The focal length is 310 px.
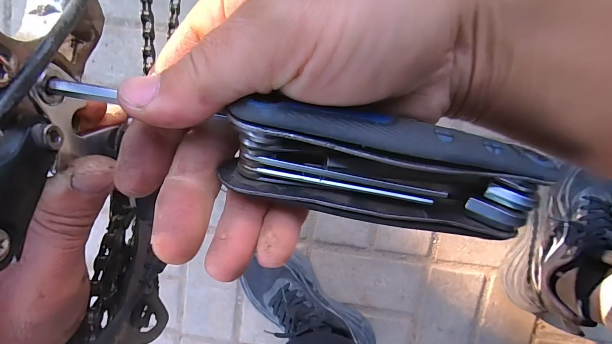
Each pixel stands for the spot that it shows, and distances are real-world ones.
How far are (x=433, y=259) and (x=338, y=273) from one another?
0.510ft

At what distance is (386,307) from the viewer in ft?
1.721

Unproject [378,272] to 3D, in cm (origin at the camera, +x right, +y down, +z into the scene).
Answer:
(11.9, 16.5, 51.7)

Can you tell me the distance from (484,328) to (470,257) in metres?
0.128

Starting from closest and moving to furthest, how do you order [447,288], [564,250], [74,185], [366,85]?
[366,85] < [74,185] < [564,250] < [447,288]

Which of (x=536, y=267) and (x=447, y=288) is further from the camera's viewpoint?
(x=447, y=288)

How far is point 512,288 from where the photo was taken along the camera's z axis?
18.76 inches

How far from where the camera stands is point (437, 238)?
50.2cm

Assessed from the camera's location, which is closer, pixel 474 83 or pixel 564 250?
pixel 474 83

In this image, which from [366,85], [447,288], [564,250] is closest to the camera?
[366,85]

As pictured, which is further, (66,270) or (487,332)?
(487,332)

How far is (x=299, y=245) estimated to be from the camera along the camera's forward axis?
512 mm

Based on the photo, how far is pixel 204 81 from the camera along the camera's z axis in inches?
3.56

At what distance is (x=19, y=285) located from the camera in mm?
112

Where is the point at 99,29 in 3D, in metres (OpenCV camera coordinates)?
(-0.081, -0.056, 0.123)

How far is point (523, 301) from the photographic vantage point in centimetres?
46.9

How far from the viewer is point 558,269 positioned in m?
0.410

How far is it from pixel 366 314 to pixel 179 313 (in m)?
0.319

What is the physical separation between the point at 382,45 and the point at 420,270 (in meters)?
0.498

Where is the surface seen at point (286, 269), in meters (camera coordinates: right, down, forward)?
(-0.028, 0.141, 0.455)

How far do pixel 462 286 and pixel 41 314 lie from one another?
54.4cm

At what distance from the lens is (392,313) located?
1.727 ft

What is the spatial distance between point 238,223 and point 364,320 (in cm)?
47.1
